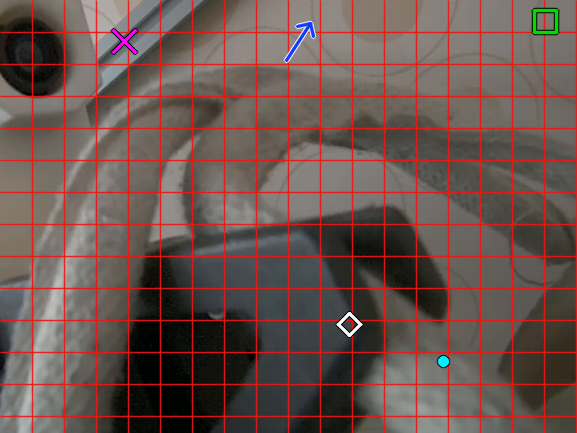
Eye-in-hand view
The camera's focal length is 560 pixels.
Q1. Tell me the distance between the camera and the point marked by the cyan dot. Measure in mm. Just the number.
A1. 69

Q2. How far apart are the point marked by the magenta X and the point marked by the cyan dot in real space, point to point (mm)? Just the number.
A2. 402

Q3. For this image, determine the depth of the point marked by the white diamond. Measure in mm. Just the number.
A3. 68

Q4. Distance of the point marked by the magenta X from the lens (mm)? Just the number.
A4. 416

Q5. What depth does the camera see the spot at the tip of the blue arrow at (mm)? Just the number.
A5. 440

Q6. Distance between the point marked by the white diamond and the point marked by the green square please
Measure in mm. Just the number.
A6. 444

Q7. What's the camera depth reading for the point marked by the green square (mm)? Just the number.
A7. 451

